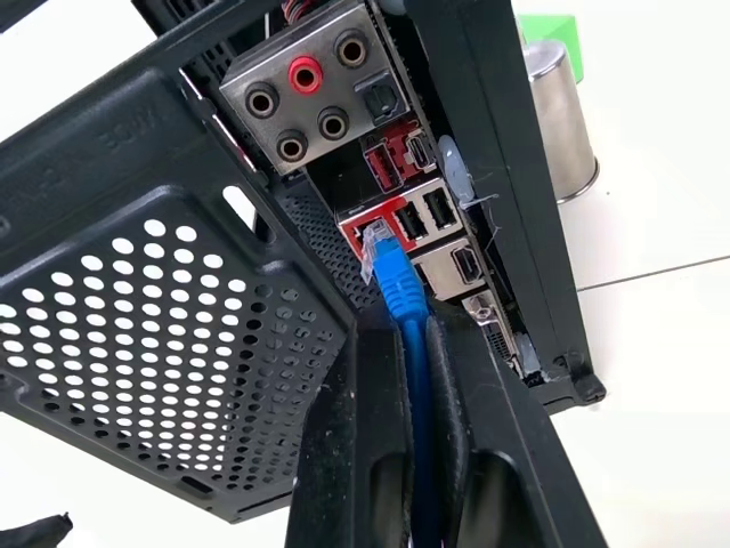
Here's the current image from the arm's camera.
<question>Range to the port at pixel x=363, y=230 (inches)? Just the number.</question>
<answer>5</answer>
<question>From this vantage point, how far off is the metal can at pixel x=559, y=113 (inches)? Just the number.</question>
<answer>9</answer>
<question>Work out how far the spot at x=187, y=454 is from the camera's viewpoint. Answer in inches. Just the number.</question>
<answer>7</answer>
<question>Tell me if the spot at x=88, y=150 is farther away than the spot at x=347, y=190.</question>
<answer>nope</answer>
<question>I want to know how far the spot at x=140, y=230 is from the camera. Answer in inches. Just the number.</question>
<answer>4</answer>
<question>I want the depth gap: how far behind the spot at x=107, y=77 is the spot at x=224, y=251 (inches)? Just the number.</question>
<answer>1</answer>
<question>Checking: how far is the spot at x=242, y=276 from my camera right now (inches)? Just the number.</question>
<answer>5</answer>
<question>dist the metal can at pixel x=559, y=113 to the spot at x=224, y=251 (inches)? Just the number.</question>
<answer>8</answer>
